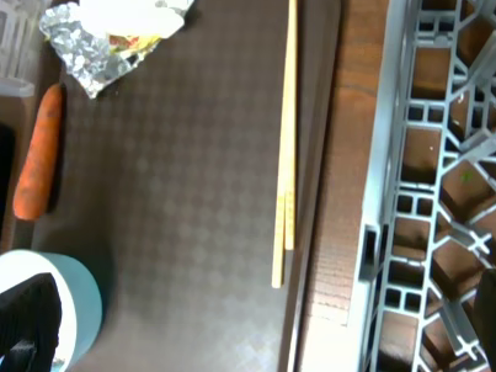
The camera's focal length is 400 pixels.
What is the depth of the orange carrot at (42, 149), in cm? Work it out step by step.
Actual size ≈ 13.6 cm
Edge pixels: (26, 220), (57, 84)
Size in pixels = √((57 − 26)² + (220 − 84)²) = 139 px
Distance from the camera = focal length × actual size ÷ size in pixels = 400 × 13.6 ÷ 139 = 39.1 cm
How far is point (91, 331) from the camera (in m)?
0.349
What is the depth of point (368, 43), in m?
0.320
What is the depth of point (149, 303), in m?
0.356
